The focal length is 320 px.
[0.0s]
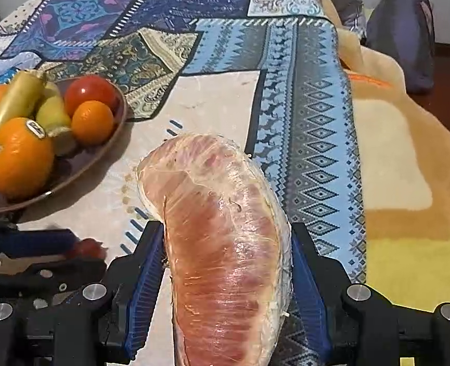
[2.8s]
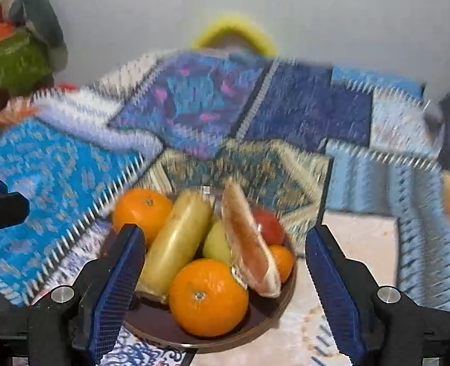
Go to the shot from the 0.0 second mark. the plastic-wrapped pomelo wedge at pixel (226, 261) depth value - 9.2 centimetres
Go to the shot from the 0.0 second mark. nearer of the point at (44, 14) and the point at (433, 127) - the point at (433, 127)
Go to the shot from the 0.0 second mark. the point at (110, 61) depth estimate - 36.3 centimetres
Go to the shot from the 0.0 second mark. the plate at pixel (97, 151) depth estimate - 24.6 centimetres
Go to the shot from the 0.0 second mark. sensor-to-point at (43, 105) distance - 26.4 centimetres
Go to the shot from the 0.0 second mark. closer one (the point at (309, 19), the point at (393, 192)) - the point at (393, 192)
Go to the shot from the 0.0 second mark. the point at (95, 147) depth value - 25.1 centimetres
